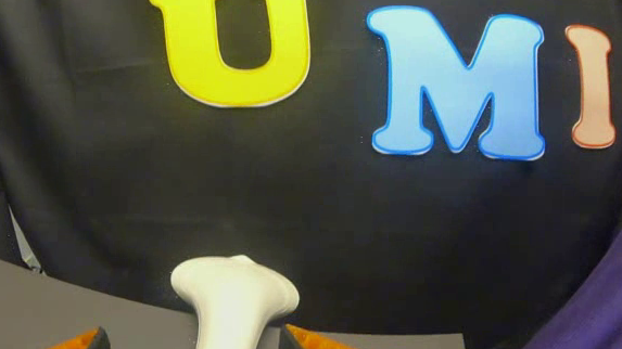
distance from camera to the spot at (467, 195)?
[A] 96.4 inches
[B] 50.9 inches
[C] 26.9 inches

[C]

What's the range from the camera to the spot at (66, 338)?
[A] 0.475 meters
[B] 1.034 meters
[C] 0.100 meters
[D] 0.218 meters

[D]

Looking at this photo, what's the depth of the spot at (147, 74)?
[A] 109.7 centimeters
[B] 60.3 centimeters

[B]

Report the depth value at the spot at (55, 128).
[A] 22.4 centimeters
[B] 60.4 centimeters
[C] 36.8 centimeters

[B]

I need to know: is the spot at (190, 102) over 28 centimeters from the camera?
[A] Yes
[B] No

[A]

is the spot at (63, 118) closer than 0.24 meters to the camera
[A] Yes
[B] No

[B]

